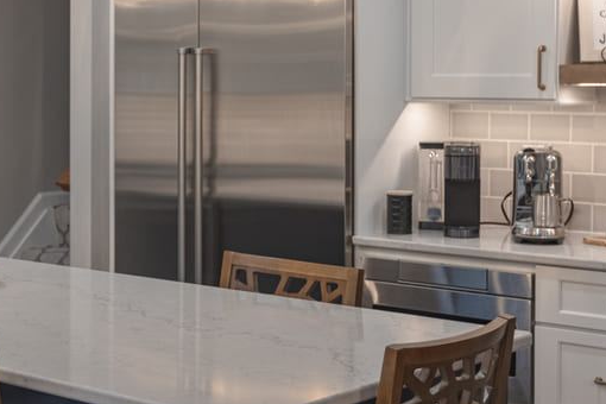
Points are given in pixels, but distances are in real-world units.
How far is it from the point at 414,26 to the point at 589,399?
4.51 feet

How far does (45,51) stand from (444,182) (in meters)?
2.44

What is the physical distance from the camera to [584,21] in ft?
13.6

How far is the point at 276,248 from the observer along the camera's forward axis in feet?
14.2

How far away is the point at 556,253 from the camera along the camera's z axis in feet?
12.5

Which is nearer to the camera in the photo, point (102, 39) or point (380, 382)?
point (380, 382)

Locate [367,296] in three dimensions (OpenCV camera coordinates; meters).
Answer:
(0.21, 0.31, 4.15)

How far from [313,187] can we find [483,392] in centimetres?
204

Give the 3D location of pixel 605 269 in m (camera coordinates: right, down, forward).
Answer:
(0.85, 0.19, 3.68)

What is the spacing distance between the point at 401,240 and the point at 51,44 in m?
2.50

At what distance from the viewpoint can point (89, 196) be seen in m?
4.83

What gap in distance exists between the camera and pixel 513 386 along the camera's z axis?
3951mm

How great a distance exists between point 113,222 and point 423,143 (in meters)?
1.22

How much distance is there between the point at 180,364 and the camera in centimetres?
217

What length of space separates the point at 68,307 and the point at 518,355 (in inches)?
62.7

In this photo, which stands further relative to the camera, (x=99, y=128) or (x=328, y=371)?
(x=99, y=128)

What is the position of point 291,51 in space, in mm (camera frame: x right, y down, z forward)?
(-39, -509, 4225)

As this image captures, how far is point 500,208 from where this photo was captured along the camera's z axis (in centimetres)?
451

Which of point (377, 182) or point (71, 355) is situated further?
point (377, 182)

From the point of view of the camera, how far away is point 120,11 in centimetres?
463

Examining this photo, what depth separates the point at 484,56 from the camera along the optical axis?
4.20 m
